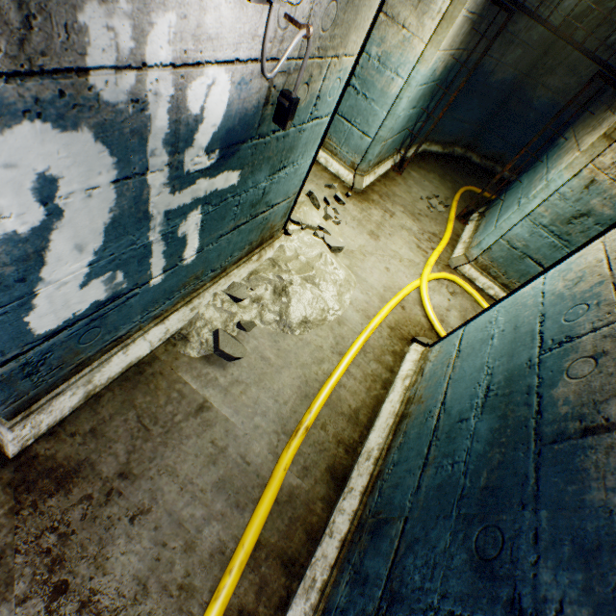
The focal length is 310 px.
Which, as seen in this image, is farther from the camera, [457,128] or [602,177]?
[457,128]

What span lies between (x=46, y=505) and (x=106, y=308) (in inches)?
38.1

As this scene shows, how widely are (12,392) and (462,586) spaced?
72.9 inches

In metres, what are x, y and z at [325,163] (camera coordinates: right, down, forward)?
(0.24, -1.95, 4.14)

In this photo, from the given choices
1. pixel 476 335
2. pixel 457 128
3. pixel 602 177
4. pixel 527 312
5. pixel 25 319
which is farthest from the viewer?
pixel 457 128

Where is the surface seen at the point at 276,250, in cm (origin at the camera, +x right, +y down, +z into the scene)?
(-29, -53, 285)

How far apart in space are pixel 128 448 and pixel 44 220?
4.26 feet

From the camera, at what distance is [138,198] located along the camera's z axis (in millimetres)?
1151

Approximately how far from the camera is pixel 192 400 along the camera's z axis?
1938 mm

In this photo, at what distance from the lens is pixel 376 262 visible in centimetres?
348

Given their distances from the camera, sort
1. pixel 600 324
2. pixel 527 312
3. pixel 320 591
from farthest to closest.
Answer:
pixel 527 312
pixel 320 591
pixel 600 324

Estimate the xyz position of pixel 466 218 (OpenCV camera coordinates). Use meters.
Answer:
(2.60, -1.46, 5.07)

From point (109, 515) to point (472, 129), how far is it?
7965 millimetres

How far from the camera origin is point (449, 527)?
1.19 metres

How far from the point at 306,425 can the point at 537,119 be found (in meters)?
7.74

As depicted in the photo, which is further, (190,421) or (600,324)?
(190,421)

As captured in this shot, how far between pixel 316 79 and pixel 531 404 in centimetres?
184

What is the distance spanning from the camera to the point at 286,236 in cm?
296

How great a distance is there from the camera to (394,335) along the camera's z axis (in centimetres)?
295

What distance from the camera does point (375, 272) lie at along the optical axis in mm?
3365

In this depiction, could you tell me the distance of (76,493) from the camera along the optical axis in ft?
4.95

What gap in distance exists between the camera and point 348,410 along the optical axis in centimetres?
232

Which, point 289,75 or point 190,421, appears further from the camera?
point 190,421
